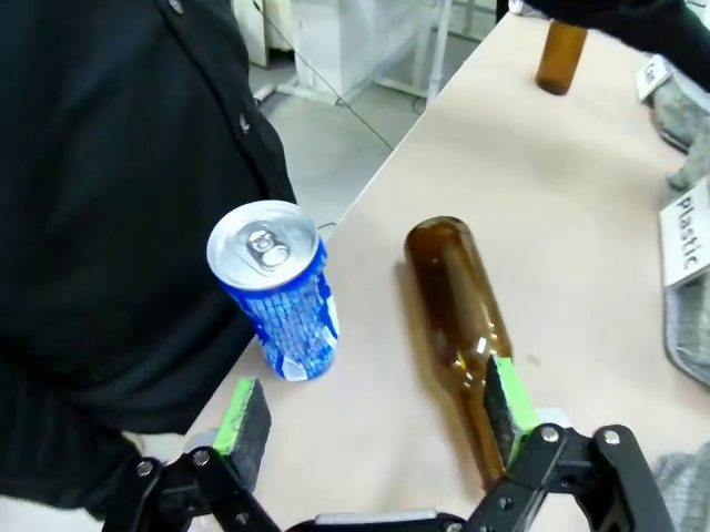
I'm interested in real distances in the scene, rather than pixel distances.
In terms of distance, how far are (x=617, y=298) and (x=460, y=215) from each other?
16.3 cm

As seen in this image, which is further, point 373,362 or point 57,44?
point 373,362

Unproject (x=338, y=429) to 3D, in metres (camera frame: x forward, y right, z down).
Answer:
(0.251, -0.011, 0.104)

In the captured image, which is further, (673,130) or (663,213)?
(673,130)

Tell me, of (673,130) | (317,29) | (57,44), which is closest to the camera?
(57,44)

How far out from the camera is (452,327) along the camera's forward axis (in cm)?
24.3

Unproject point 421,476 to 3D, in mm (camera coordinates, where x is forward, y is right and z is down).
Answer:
(232, 42, 131)

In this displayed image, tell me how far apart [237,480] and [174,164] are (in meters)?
0.204

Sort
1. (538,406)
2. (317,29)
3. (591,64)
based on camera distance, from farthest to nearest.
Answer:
(317,29), (591,64), (538,406)

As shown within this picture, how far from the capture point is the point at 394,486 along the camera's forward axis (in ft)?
0.753

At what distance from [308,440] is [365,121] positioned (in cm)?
183.5

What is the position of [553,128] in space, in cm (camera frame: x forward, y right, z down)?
(43.7, 24.6, -18.0)

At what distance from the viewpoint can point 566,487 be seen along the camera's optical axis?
8.7 cm

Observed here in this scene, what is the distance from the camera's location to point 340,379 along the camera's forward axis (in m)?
0.271

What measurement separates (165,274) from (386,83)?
6.863ft

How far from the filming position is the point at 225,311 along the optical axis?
304mm

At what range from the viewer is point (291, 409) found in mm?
258

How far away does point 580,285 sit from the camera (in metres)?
0.311

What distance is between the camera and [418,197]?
36.6cm

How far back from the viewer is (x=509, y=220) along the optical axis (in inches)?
13.83

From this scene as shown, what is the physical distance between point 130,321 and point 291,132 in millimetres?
1754

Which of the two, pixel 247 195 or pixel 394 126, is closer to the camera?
pixel 247 195

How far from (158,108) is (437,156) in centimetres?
28.1
